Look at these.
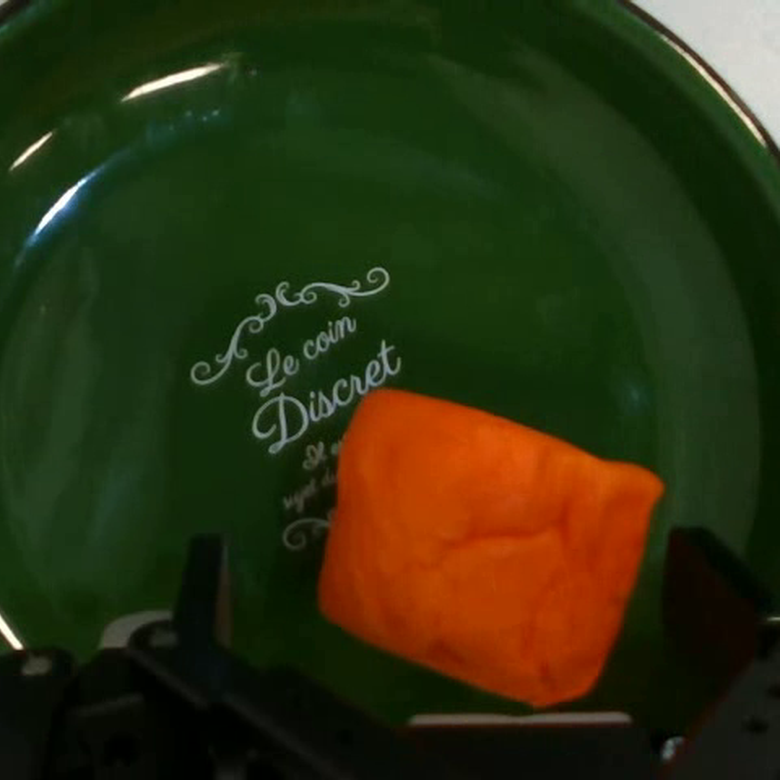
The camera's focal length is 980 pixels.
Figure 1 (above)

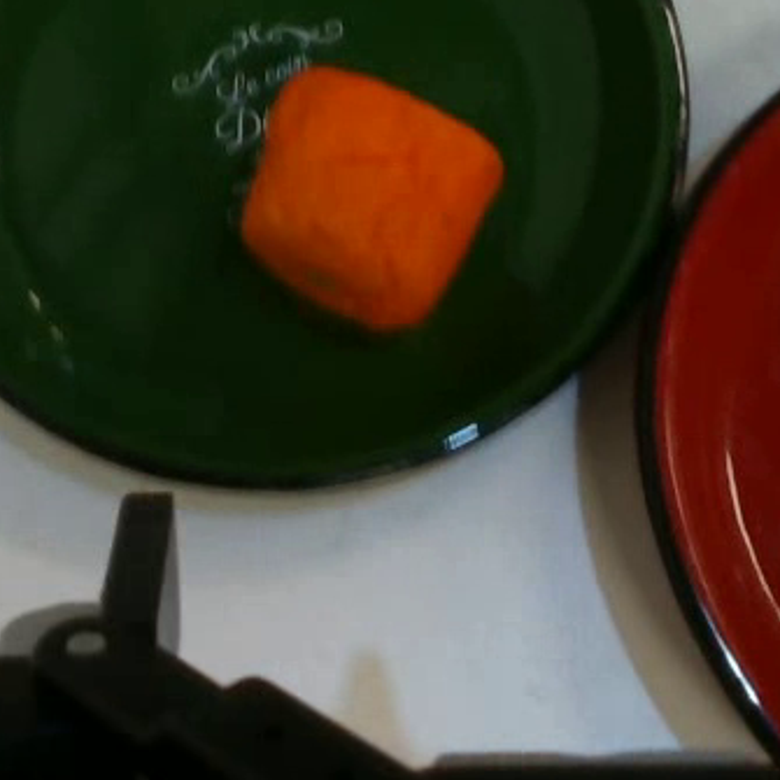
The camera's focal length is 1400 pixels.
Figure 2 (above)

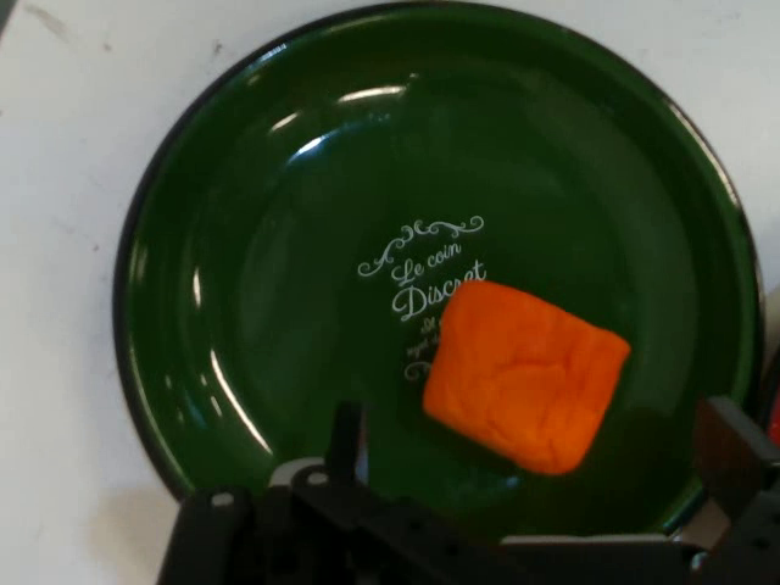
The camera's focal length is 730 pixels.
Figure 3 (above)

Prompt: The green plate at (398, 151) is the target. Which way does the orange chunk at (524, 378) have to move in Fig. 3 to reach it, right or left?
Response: Left.

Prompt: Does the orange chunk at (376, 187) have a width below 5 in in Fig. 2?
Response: Yes.

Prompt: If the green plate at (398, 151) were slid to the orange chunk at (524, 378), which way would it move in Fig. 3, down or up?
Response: Down.

